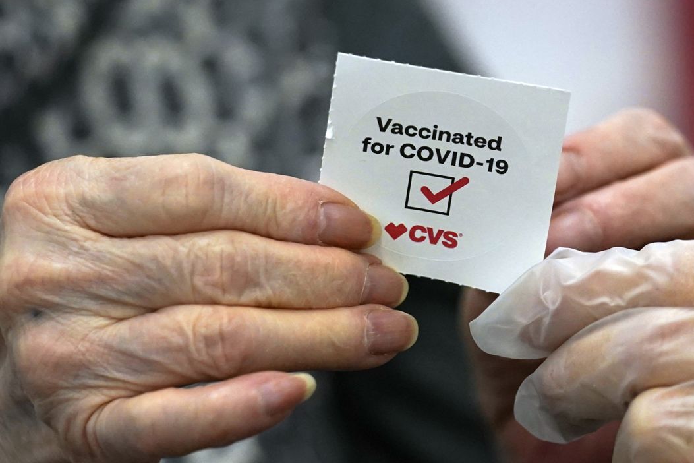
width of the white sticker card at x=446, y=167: 0.053 m
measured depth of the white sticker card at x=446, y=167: 0.196 m
